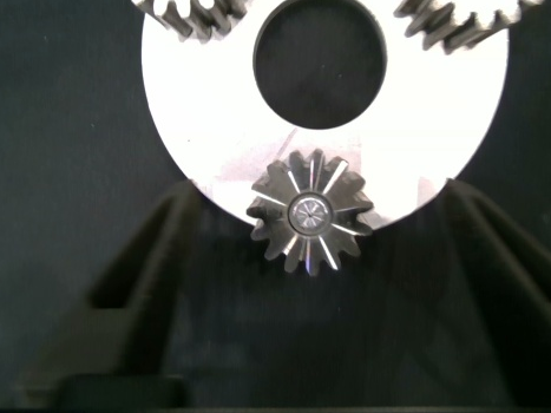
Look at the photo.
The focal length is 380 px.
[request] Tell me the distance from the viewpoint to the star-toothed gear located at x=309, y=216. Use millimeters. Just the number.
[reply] 121
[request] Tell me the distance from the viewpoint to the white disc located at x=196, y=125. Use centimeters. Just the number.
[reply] 15.0
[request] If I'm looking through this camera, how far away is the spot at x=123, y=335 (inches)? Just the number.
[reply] 2.9
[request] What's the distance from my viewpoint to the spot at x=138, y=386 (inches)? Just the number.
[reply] 2.5
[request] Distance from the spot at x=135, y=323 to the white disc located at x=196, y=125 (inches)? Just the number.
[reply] 3.7
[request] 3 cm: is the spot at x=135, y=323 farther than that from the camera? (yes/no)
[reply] yes
